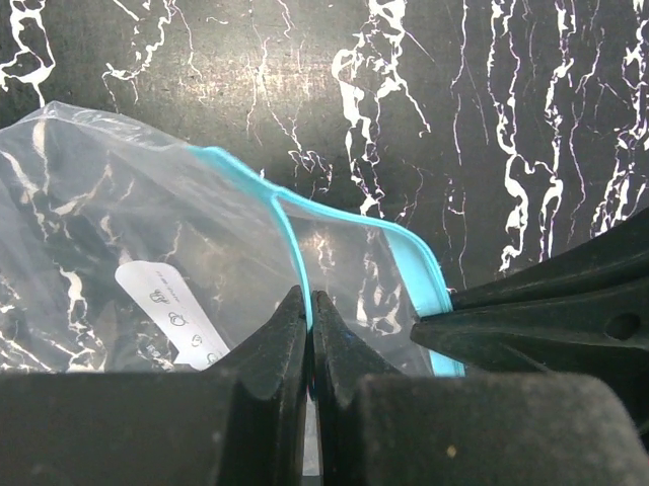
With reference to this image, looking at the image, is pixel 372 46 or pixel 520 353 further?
pixel 372 46

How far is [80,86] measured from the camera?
248 millimetres

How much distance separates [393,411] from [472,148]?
350mm

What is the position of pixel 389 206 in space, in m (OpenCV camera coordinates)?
(0.049, -0.028, 0.333)

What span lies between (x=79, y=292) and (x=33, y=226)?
0.154 ft

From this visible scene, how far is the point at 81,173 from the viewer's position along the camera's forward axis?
0.26 meters

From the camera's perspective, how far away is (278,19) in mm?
280

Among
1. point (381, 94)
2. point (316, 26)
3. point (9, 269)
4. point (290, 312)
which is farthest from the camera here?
point (381, 94)

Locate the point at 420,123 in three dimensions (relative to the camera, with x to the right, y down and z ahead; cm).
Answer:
(7.2, -9.0, 33.0)

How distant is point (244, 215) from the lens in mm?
294

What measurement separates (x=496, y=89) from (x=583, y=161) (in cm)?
11.7

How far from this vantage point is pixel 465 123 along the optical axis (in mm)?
344

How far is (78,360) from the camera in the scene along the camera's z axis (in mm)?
274

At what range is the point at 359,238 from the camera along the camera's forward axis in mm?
329

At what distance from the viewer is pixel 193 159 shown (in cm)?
27.5

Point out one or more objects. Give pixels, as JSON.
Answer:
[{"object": "light-blue zipper", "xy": [248, 182]}]

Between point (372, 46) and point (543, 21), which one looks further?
point (543, 21)

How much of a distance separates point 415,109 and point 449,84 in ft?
0.12
